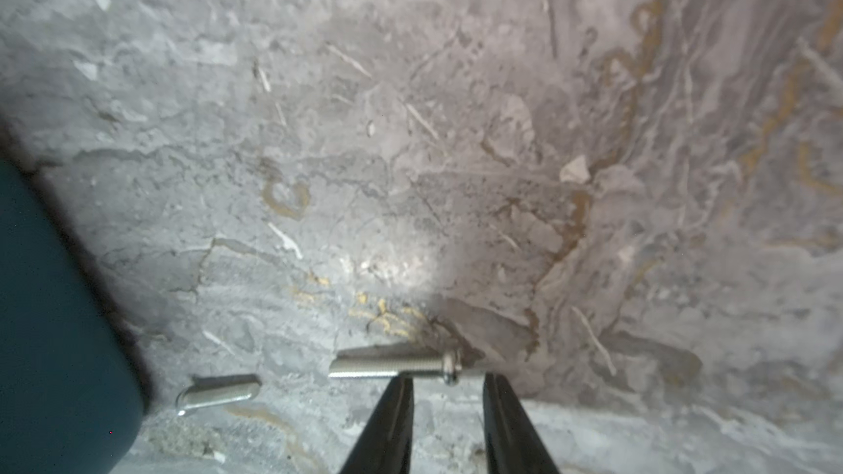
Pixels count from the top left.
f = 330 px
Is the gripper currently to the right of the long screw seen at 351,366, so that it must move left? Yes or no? Yes.
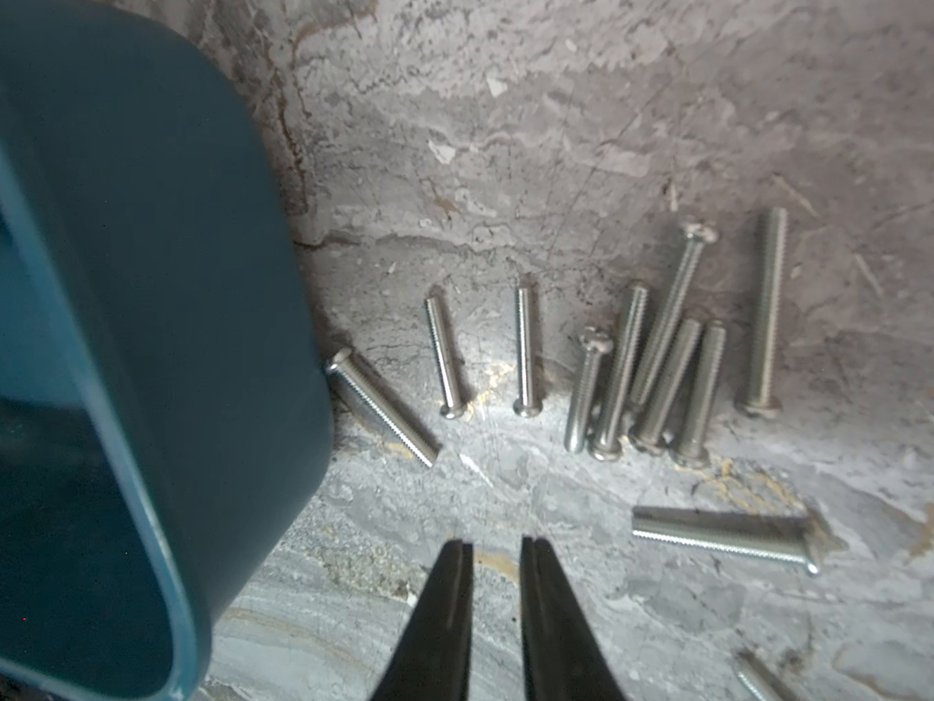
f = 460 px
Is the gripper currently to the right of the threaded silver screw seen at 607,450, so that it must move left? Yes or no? No.
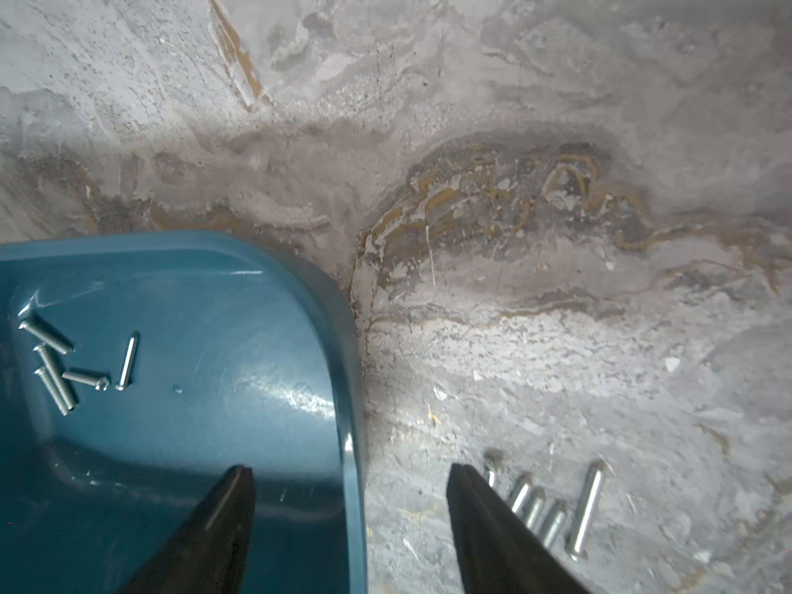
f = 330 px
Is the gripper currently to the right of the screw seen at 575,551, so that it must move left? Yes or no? No.
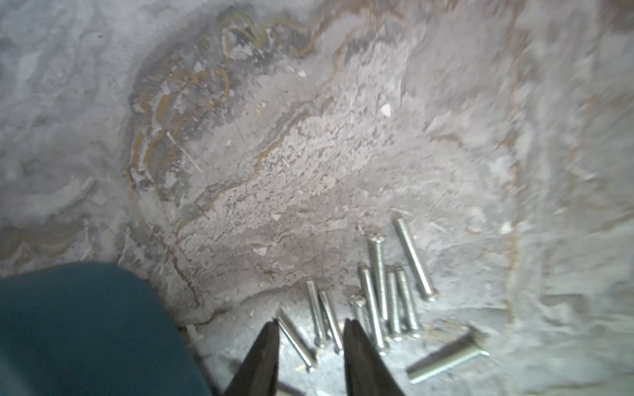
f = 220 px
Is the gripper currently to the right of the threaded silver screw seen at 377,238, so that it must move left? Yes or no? No.
